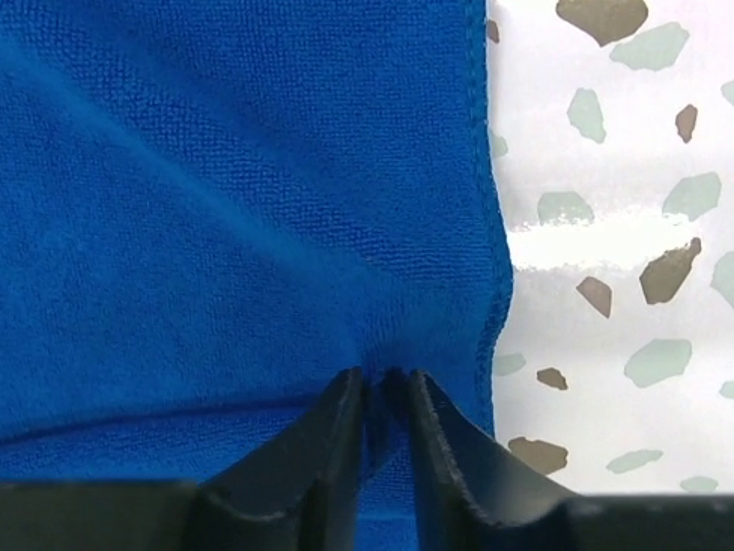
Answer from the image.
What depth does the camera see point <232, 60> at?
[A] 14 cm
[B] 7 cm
A
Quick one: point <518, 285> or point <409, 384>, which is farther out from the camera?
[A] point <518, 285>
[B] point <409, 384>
A
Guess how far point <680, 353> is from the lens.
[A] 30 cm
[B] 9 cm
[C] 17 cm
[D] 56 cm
C
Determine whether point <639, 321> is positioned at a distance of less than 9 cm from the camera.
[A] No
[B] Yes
A
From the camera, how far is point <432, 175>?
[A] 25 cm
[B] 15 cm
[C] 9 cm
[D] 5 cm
B
